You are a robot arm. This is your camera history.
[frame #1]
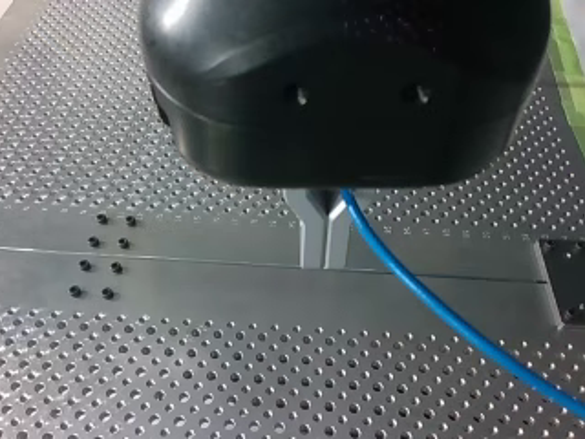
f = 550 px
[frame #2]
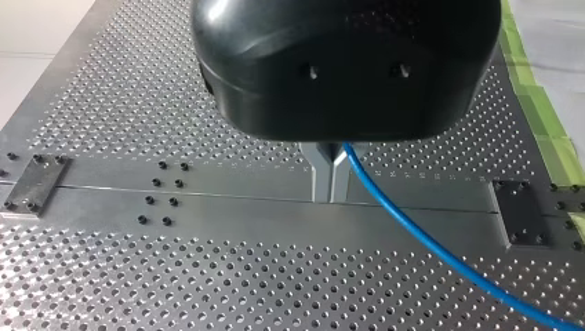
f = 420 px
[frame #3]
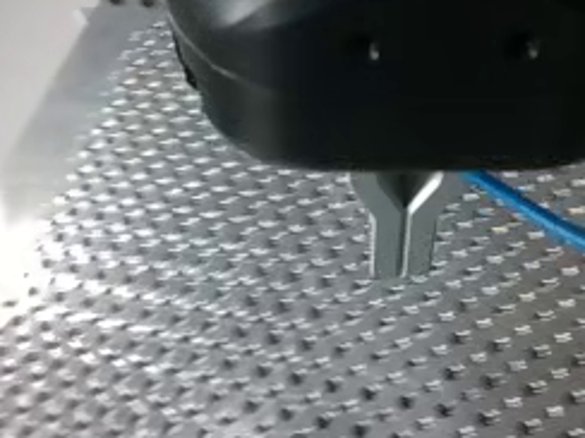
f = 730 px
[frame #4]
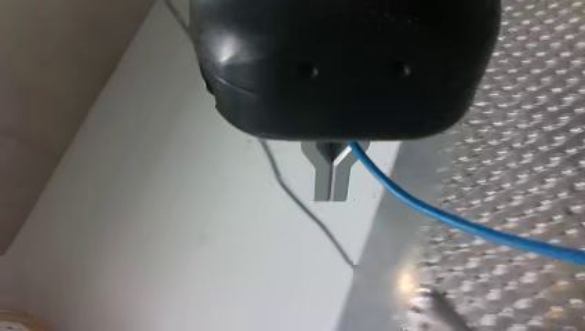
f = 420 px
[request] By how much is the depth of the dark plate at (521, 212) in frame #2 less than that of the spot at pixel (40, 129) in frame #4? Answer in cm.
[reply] 151.8
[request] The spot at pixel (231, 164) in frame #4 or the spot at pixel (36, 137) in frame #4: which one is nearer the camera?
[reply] spot at pixel (231, 164) in frame #4
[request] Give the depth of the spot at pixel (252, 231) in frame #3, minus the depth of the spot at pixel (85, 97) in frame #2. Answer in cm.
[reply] -21.9
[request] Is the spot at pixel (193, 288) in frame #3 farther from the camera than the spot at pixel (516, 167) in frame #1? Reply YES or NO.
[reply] NO
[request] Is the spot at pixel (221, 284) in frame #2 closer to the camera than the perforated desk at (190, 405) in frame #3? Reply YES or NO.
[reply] NO
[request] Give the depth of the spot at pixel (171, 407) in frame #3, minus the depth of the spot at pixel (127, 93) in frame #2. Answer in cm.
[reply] -27.8
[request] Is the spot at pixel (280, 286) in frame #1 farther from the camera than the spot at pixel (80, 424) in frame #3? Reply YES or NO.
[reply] YES
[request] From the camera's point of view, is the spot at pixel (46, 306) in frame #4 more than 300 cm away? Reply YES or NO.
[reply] NO
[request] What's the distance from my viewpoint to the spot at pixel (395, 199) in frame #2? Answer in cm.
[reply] 54.7
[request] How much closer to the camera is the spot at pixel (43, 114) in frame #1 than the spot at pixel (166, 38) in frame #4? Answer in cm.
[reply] 151.8
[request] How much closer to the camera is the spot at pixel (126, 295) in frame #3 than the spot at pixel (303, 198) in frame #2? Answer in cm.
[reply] 10.2
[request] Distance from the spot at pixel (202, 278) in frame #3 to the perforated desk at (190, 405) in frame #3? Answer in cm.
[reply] 7.8
